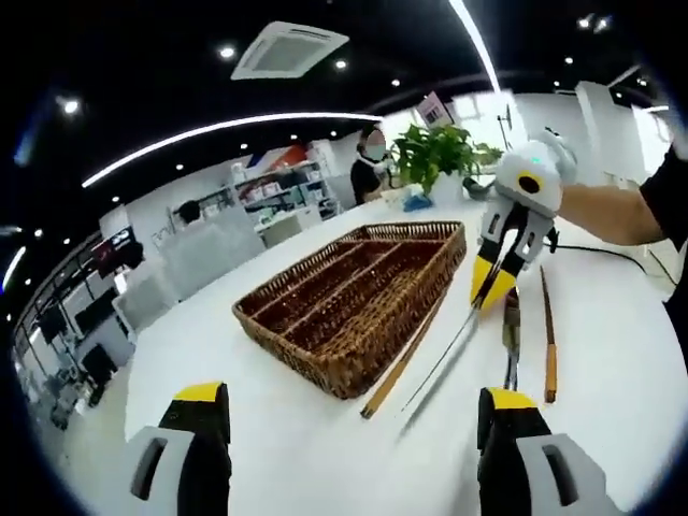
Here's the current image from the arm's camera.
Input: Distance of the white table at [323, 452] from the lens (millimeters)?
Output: 134 millimeters
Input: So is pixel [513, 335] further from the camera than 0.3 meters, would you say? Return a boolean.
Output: False
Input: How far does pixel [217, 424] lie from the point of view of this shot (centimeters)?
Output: 6.1 centimeters
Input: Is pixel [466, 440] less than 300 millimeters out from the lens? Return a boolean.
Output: True
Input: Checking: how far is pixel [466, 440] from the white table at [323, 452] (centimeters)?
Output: 10.4 centimeters
